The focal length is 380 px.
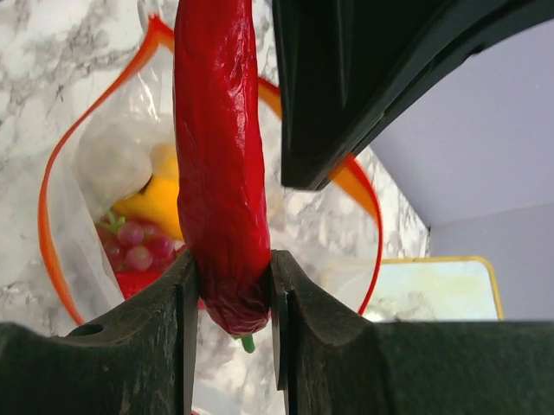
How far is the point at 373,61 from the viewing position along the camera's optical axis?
0.416 ft

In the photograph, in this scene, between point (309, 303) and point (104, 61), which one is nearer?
point (309, 303)

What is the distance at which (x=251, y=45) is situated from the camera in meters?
0.11

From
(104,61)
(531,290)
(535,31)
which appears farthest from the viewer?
(531,290)

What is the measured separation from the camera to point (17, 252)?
25.1 cm

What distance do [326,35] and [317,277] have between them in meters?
0.39

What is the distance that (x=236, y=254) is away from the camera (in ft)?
0.39

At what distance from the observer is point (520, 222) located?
0.73m

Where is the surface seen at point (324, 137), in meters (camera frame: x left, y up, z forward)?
(-0.017, 0.025, 0.137)

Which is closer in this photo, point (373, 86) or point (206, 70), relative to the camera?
point (206, 70)

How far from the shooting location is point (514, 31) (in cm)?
13.6

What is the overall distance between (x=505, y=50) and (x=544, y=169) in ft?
0.80

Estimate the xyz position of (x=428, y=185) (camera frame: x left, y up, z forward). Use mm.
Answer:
(-306, 45, 776)

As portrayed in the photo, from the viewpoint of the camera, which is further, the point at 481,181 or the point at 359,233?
the point at 481,181

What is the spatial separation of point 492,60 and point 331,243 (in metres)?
0.36

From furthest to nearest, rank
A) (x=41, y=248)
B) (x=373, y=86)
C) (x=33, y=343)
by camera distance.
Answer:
(x=41, y=248), (x=373, y=86), (x=33, y=343)

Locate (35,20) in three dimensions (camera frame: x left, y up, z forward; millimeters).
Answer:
(201, 156, 299)

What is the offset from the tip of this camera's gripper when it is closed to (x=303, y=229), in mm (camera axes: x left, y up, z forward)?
(-50, -10, 347)

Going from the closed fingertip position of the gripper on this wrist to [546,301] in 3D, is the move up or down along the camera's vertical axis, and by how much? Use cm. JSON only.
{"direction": "down", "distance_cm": 12.7}

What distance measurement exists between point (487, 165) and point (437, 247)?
0.650 feet

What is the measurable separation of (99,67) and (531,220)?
75.4 centimetres

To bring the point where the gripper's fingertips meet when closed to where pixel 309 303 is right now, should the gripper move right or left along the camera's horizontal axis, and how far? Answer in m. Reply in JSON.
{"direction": "right", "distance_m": 0.023}

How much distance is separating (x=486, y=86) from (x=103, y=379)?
685mm

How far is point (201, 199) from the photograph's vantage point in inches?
4.45

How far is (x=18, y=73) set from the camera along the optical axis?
279 millimetres

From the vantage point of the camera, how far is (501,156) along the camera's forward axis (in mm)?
683

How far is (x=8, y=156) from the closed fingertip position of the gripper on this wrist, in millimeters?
220
